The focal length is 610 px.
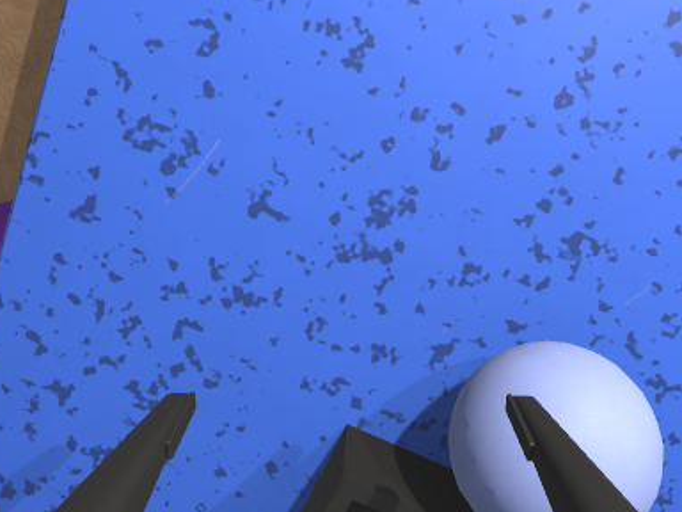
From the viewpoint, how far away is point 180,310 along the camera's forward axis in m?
0.228

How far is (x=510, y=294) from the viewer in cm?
22.0

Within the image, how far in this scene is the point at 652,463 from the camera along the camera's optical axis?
17.1 cm

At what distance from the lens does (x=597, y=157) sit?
20.7 cm

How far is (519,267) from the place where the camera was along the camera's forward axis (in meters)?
0.217

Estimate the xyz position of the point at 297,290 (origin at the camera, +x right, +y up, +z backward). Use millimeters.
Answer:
(-15, -13, -224)

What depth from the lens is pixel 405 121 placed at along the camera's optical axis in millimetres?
207

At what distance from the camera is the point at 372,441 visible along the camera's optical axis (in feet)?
0.760

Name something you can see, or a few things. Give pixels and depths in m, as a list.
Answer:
- ball (579, 409): 0.169 m

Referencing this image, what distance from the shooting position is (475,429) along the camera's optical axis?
0.182 meters
